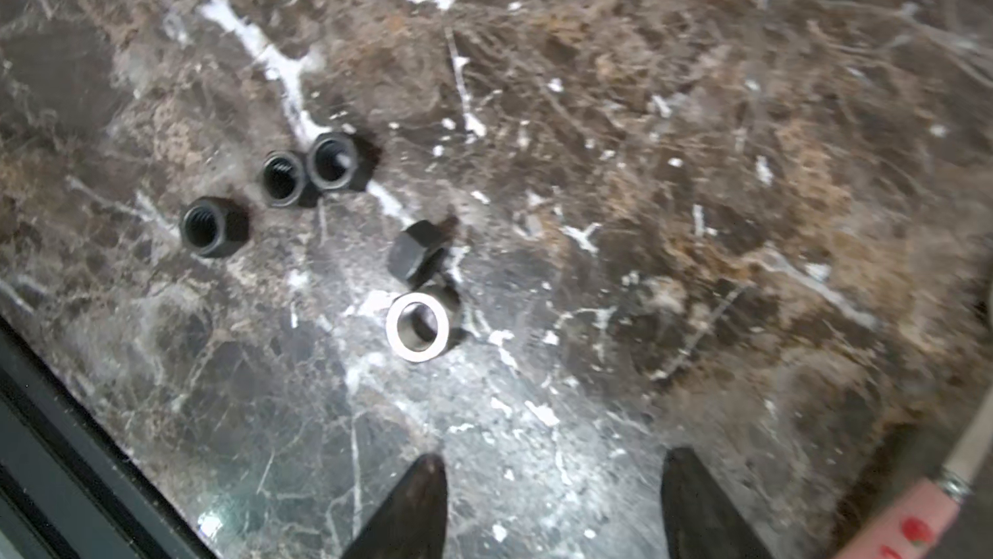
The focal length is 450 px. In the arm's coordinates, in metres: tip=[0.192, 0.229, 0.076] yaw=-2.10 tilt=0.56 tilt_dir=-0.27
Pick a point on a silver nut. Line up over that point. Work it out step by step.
Silver nut: pixel (418, 327)
Spot straight below the gripper: (580, 385)
Gap right in the image ≈ -0.060 m
Gap up in the image ≈ 0.019 m
Image right, in the arm's axes = (cos(yaw), sin(yaw)) = (cos(-2.10), sin(-2.10)) = (-0.505, -0.863)
Image up, in the arm's axes = (-sin(yaw), cos(yaw)) = (0.863, -0.505)
Move = gap right × image right + gap up × image up = -0.060 × (-0.505, -0.863) + 0.019 × (0.863, -0.505) = (0.047, 0.042) m
Target = tip + move = (0.192, 0.229) + (0.047, 0.042) = (0.239, 0.271) m
Distance to move = √(0.047² + 0.042²) = 0.063 m
Lined up before the move (within 0.02 m)? 0.063 ≥ 0.02, so no
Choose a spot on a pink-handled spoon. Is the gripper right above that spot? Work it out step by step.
Pink-handled spoon: pixel (882, 556)
Spot straight below the gripper: (580, 385)
Gap right in the image ≈ 0.089 m
Gap up in the image ≈ -0.038 m
Image right, in the arm's axes = (cos(yaw), sin(yaw)) = (cos(-2.10), sin(-2.10)) = (-0.505, -0.863)
Image up, in the arm's axes = (-sin(yaw), cos(yaw)) = (0.863, -0.505)
Move = gap right × image right + gap up × image up = 0.089 × (-0.505, -0.863) + (-0.038) × (0.863, -0.505) = (-0.078, -0.058) m
Target = tip + move = (0.192, 0.229) + (-0.078, -0.058) = (0.114, 0.171) m
Distance to move = √((-0.078)² + (-0.058)²) = 0.097 m
Lined up (within 0.02 m)? 0.097 ≥ 0.02, so no
